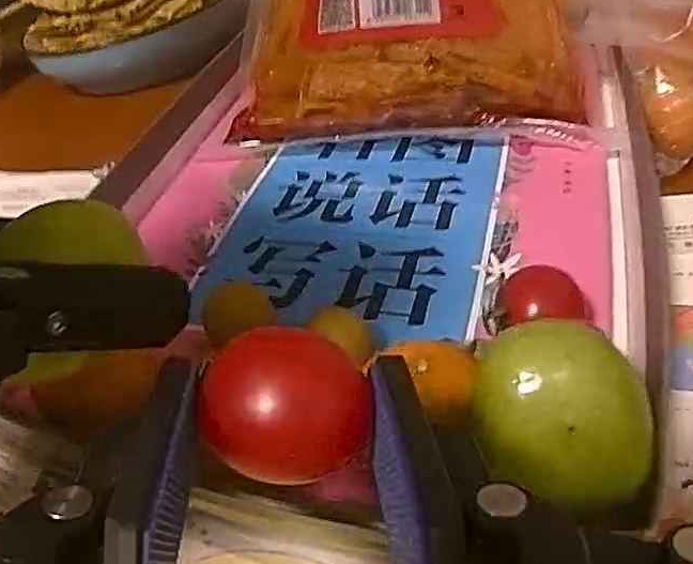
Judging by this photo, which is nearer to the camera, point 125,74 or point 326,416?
point 326,416

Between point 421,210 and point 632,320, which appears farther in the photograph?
point 421,210

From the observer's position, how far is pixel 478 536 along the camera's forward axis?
81mm

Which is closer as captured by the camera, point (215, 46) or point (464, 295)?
point (464, 295)

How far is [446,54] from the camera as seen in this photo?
11.30 inches

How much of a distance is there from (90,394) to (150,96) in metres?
0.302

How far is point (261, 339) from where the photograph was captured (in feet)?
0.376

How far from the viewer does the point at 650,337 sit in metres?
0.182

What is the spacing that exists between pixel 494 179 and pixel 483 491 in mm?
216

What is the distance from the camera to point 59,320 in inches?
4.66

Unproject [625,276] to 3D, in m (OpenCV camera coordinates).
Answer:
(0.102, 0.000, 0.225)

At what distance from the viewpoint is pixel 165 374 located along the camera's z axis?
11.5 centimetres

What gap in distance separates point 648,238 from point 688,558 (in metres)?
0.160

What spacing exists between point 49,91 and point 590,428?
1.616 ft

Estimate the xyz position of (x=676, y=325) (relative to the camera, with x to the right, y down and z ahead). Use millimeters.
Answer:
(121, 19, 220)

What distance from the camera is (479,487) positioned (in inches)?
3.51

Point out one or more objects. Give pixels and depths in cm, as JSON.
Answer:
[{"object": "red tomato", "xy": [285, 401], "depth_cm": 10.7}]

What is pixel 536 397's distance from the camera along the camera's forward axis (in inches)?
5.30
